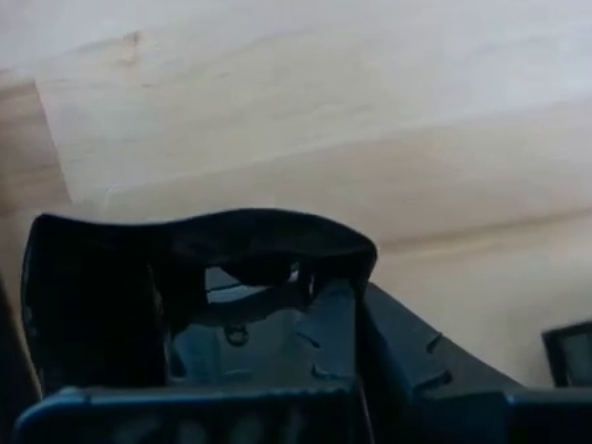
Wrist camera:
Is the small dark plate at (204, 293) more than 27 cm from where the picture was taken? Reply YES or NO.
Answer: NO
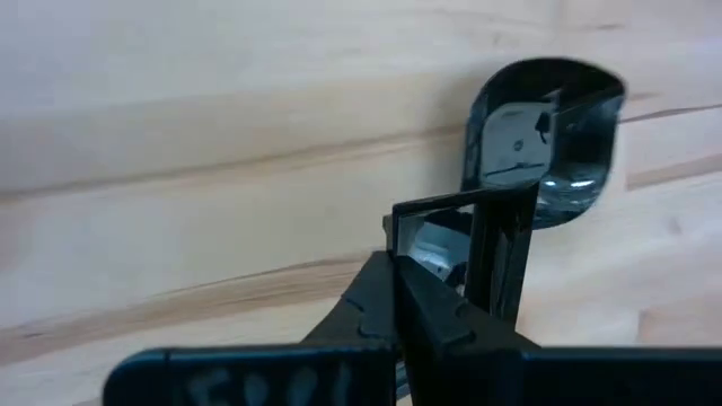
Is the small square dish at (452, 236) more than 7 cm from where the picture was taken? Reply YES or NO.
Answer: YES
